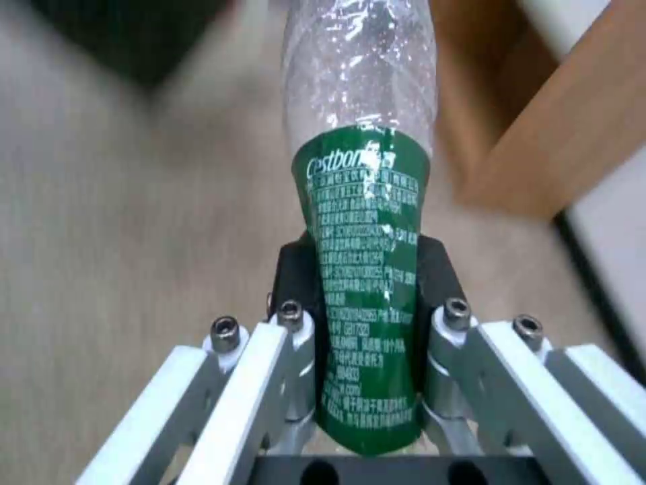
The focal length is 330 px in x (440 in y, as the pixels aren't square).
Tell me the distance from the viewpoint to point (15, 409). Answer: About 30.2 centimetres.
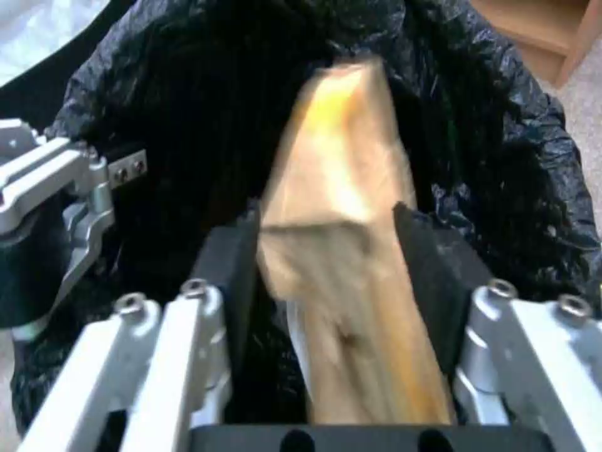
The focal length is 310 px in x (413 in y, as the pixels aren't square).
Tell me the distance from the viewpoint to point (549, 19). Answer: About 69.8 centimetres.
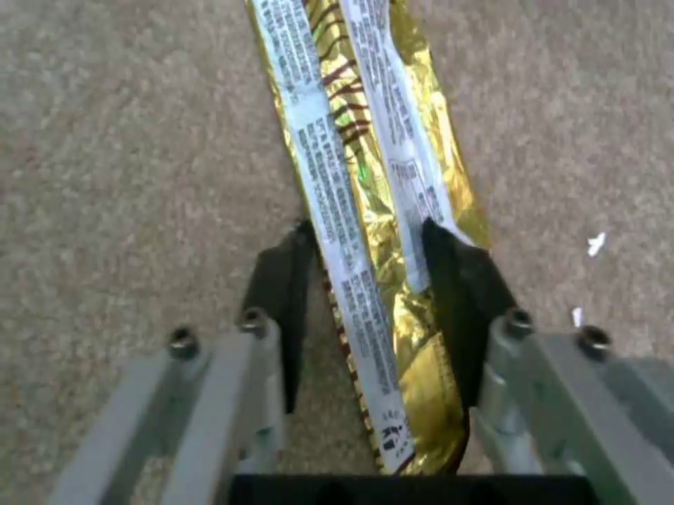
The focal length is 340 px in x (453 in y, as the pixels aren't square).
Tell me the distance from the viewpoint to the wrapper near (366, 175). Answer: About 11.7 centimetres.
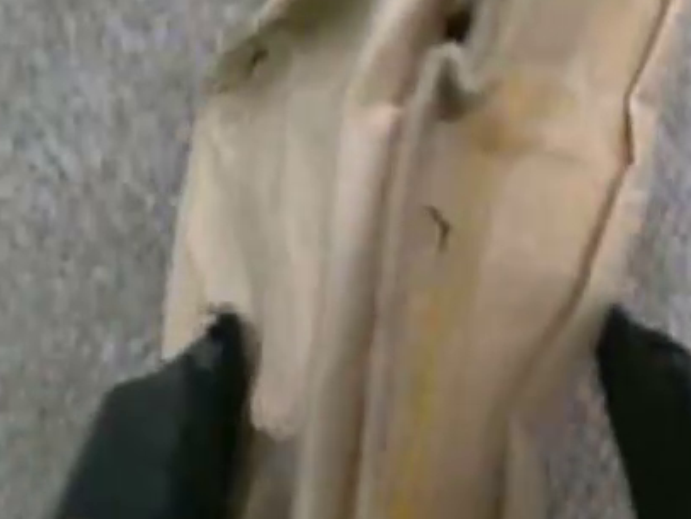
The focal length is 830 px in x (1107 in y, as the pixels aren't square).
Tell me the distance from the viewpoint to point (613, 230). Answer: About 12.9 centimetres.
